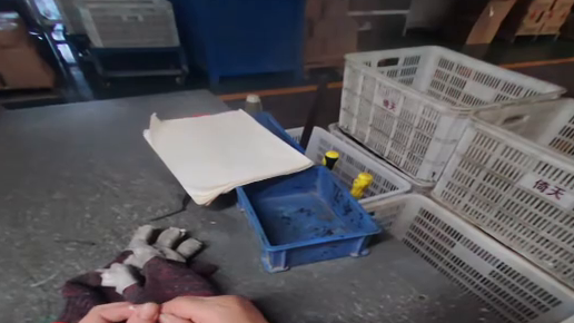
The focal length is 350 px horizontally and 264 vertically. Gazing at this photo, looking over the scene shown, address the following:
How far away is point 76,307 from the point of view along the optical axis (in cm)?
32.5

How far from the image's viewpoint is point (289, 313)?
339 millimetres

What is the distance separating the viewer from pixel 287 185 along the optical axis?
21.58 inches

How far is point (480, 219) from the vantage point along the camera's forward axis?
91.7cm

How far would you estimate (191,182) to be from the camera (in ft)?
1.62

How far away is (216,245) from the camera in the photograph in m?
0.45

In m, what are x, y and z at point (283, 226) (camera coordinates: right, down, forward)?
(-0.006, 0.118, 0.489)

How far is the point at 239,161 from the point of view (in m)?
0.52

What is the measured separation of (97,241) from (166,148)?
0.675ft

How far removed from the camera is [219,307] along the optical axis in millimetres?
256

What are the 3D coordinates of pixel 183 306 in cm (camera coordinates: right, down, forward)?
(-8.7, 15.3, 25.7)

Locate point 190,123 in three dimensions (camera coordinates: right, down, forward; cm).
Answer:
(-15.7, -7.4, 63.4)

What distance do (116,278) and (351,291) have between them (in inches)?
10.43

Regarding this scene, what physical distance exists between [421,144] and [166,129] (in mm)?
763

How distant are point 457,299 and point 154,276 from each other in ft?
1.15

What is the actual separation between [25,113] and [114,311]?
767 millimetres

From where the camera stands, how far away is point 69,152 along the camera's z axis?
0.68m
